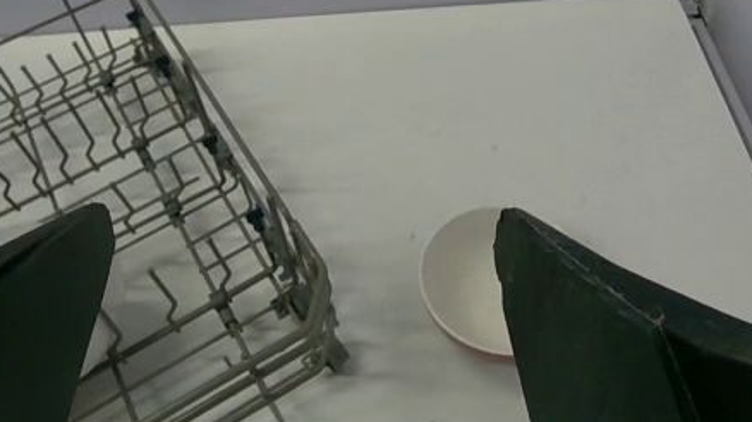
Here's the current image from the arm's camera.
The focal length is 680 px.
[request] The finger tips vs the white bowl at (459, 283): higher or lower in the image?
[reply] In the image, the finger tips appear higher than the white bowl at (459, 283).
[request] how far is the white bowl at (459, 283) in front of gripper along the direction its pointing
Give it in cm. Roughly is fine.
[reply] The white bowl at (459, 283): 17 cm.
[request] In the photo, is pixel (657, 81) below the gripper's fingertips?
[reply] No.
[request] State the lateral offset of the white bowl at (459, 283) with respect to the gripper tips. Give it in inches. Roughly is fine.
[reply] Something like 4 in to the right.
